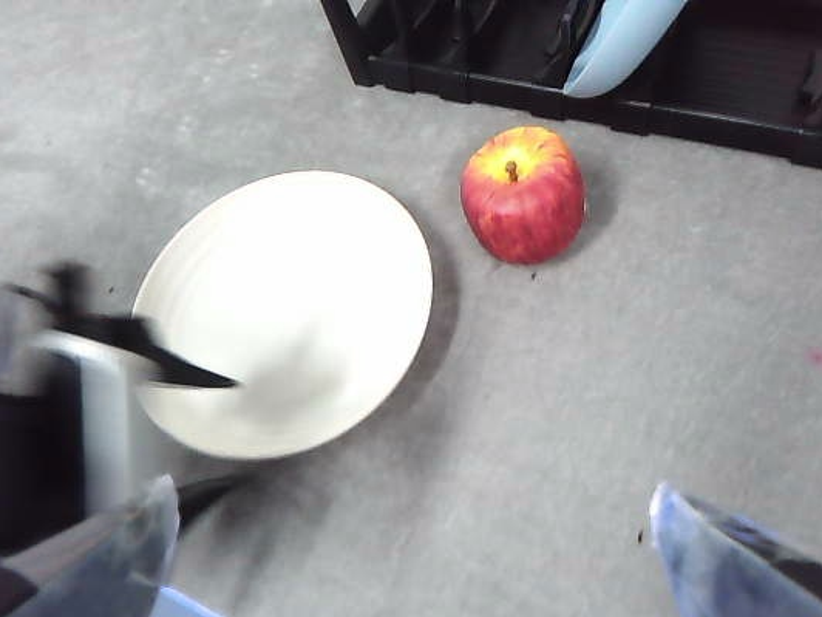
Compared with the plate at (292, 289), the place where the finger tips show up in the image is lower.
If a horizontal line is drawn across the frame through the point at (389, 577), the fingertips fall above it.
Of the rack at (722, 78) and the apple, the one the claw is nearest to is the apple.
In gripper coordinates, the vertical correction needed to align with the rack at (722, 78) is 0.084 meters up.
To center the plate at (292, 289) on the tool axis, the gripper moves 0.084 meters to the left and 0.046 meters down.
